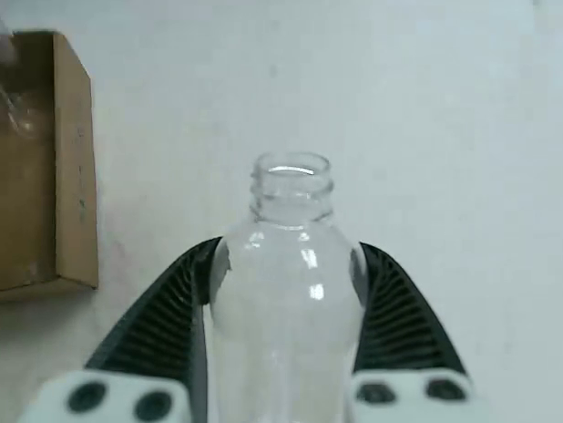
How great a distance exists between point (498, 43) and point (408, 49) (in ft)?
0.304

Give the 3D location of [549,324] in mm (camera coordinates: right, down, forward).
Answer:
(191, 81, 288)

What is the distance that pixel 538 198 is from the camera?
0.323 metres

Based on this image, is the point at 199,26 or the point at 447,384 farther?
the point at 199,26

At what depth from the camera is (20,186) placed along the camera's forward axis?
12.35 inches

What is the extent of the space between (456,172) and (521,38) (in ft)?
0.571

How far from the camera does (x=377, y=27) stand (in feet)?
1.233

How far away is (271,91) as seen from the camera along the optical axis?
34.1 cm

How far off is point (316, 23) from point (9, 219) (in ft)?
0.966

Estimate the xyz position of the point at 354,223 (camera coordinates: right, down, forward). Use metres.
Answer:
(0.055, 0.009, 0.305)

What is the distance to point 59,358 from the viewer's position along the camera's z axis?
0.865 feet

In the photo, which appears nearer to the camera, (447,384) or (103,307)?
(447,384)

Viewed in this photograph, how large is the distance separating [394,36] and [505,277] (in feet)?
0.762

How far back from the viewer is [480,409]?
0.072 metres

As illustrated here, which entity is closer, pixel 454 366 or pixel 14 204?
pixel 454 366

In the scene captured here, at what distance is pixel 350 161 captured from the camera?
0.324 metres

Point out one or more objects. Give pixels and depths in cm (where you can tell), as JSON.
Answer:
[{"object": "box", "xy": [71, 165], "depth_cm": 26.7}, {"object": "clear bottle", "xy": [283, 274]}]

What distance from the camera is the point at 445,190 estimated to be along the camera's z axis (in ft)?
1.054
